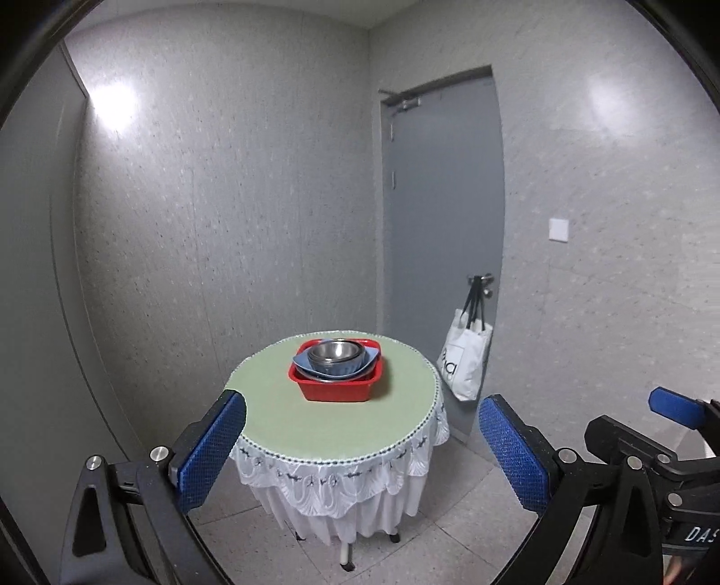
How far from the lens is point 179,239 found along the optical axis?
3.621 ft

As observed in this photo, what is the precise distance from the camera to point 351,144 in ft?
4.943

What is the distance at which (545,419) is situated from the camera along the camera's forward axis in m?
0.989

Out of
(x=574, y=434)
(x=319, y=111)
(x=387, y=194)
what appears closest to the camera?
(x=574, y=434)

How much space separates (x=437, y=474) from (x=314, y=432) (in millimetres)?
1184

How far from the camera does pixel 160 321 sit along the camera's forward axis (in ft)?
3.750

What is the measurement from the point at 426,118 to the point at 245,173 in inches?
40.01

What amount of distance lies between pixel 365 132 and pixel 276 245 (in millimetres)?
921

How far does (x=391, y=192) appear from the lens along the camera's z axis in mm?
1636

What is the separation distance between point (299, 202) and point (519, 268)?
1149 millimetres

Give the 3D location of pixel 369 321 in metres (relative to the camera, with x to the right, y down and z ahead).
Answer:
(0.072, 0.128, 2.001)

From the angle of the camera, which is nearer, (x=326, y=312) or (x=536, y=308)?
(x=536, y=308)

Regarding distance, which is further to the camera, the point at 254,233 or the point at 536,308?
the point at 254,233

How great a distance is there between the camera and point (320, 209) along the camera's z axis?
1.526 m

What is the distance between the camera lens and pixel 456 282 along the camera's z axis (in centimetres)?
137.1

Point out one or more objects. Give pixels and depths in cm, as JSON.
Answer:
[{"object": "bench", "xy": [279, 405], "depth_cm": 55.5}, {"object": "red tub", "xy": [338, 389], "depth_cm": 55.2}]

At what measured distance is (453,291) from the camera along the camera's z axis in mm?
1398

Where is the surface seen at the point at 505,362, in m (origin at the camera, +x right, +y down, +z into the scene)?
(0.685, 0.276, 1.167)
